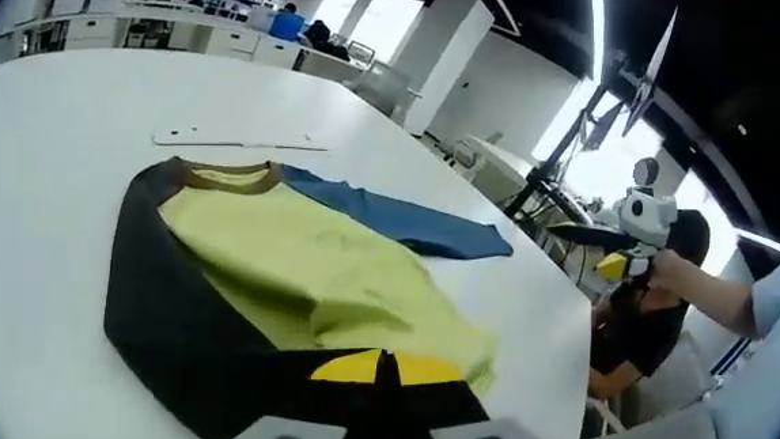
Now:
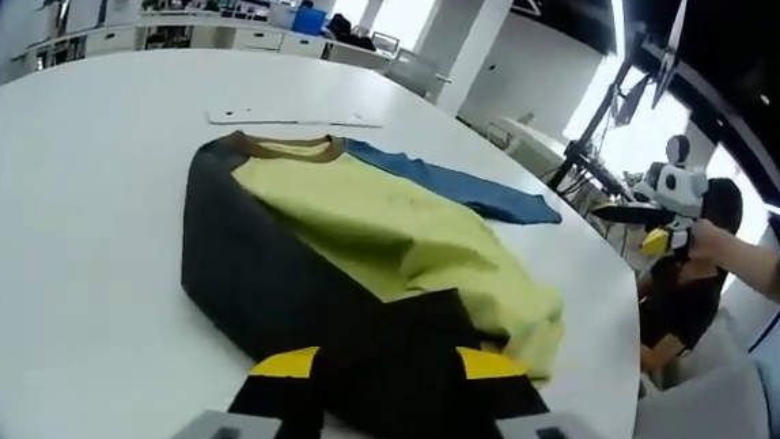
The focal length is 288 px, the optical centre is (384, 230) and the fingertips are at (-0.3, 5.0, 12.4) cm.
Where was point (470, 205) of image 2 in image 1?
[406, 243]
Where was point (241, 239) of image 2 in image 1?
[156, 285]
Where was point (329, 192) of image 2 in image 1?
[252, 231]
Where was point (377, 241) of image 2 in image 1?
[284, 293]
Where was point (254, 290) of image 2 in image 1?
[164, 340]
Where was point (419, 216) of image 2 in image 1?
[346, 258]
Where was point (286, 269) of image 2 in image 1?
[191, 319]
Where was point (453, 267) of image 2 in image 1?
[370, 316]
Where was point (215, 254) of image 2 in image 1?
[133, 299]
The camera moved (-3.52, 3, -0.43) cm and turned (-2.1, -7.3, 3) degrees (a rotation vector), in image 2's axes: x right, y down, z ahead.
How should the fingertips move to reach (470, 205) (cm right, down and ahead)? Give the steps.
In image 1: (406, 243)
Lens distortion: too large to triangulate
Depth ≈ 34.2 cm
Right of the camera ≈ 10.6 cm
Down from the camera ≈ -3.1 cm
Offset = (right, down, depth) - fingertips = (10.6, -3.1, 34.2) - (-0.3, 5.0, 12.4) = (10.9, -8.1, 21.8) cm
Is that point where the fingertips would close? no
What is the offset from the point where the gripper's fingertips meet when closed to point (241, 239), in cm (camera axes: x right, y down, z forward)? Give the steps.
In image 1: (156, 285)
Lens distortion: too large to triangulate
Depth ≈ 16.2 cm
Right of the camera ≈ -8.9 cm
Down from the camera ≈ 0.6 cm
Offset = (right, down, depth) - fingertips = (-8.9, 0.6, 16.2) - (-0.3, 5.0, 12.4) = (-8.6, -4.4, 3.8) cm
Is that point where the fingertips would close? no
